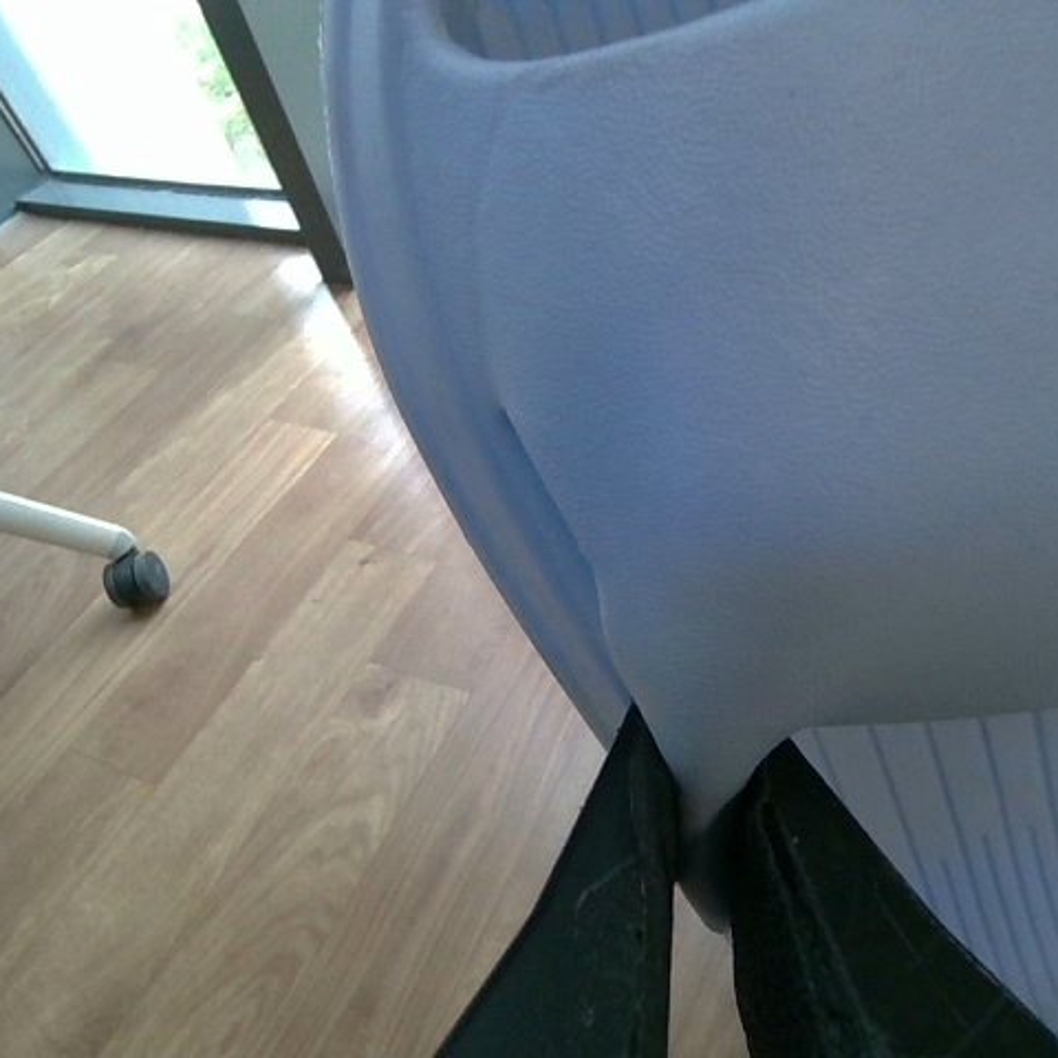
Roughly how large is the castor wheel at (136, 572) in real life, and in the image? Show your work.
True size ≈ 5.8 cm
Endpoints: (136, 552), (136, 609)
Apparent size = 609 - 552 = 57 px
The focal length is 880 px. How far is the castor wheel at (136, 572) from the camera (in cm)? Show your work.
Distance = focal length * true size / apparent size = 880 * 5.8 / 57 = 89.5 cm
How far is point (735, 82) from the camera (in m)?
0.068
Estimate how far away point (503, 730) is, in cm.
72.4
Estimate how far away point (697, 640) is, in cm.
8.0
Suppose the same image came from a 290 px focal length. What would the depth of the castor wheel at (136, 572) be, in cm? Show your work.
Distance = focal length * true size / apparent size = 290 * 5.8 / 57 = 29.5 cm
